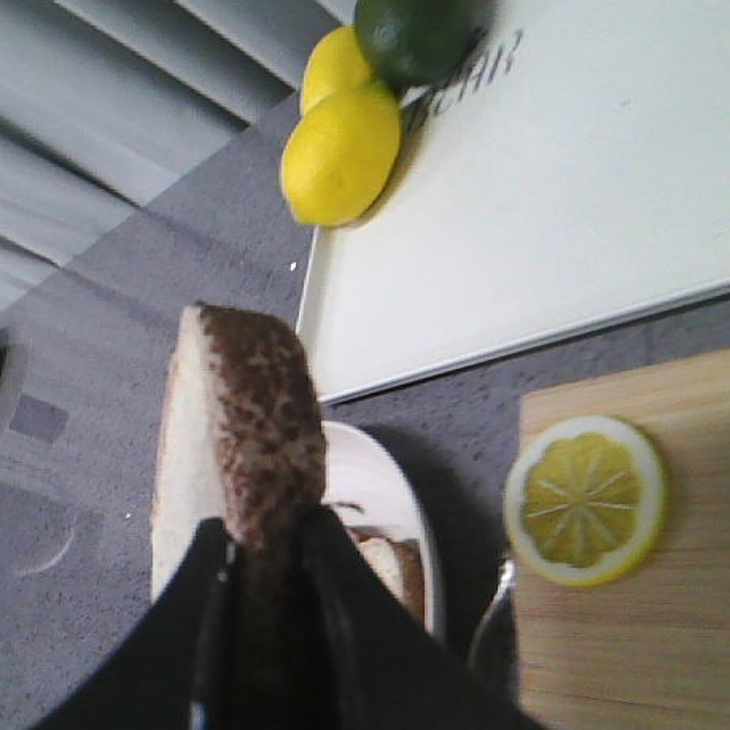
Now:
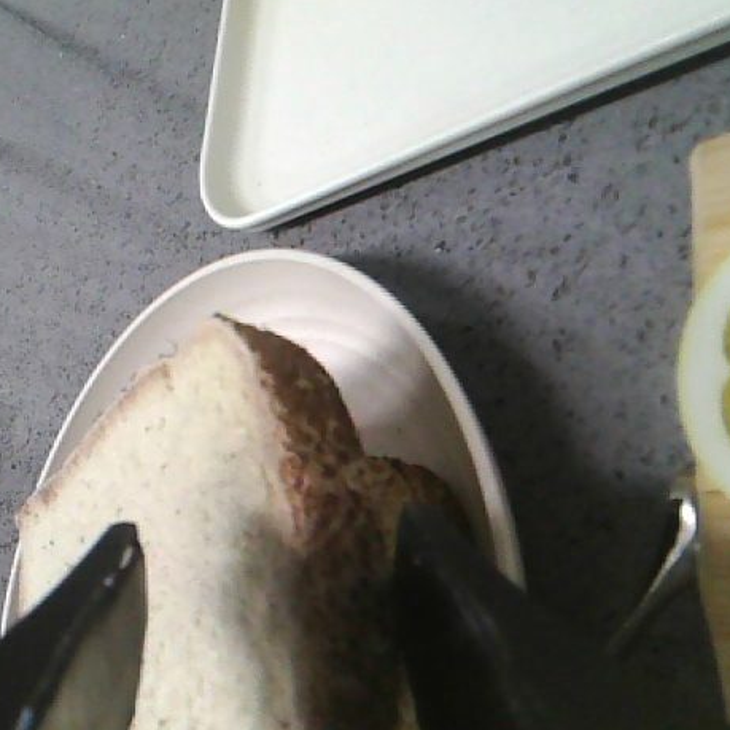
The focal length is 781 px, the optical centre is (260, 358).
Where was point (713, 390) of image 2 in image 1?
[516, 506]
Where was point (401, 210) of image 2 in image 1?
[404, 402]
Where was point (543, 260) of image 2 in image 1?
[470, 438]
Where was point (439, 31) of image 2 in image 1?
[430, 303]
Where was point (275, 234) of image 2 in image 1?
[334, 408]
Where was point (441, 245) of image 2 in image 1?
[423, 425]
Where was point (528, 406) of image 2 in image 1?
[457, 514]
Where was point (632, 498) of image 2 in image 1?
[497, 560]
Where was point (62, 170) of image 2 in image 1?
hidden
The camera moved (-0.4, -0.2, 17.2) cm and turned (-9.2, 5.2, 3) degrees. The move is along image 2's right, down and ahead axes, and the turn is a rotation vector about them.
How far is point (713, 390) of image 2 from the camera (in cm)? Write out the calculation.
Match in image 1: (516, 506)
Lens distortion: small
Corrected for the turn = (516, 506) rotated by (9.2, -5.2, -3) degrees = (440, 366)
Disparity in x = 440 − 713 = -273 px
Pixels from centre = 440 − 260 = 180 px
Depth = (focal length × move right − pixels from centre × move ahead) / disparity = (781 × (-0.4) − 180 × 17.2) / (-273) = (-312.4 − 3096) / (-273) = -3408.4 / (-273) = 12.5 cm
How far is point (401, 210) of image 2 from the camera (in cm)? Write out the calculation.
Match in image 1: (404, 402)
Lens distortion: small
Corrected for the turn = (404, 402) rotated by (9.2, -5.2, -3) degrees = (331, 271)
Disparity in x = 331 − 401 = -70 px
Pixels from centre = 331 − 260 = 71 px
Depth = (focal length × move right − pixels from centre × move ahead) / disparity = (781 × (-0.4) − 71 × 17.2) / (-70) = (-312.4 − 1221.2) / (-70) = -1533.6 / (-70) = 21.9 cm
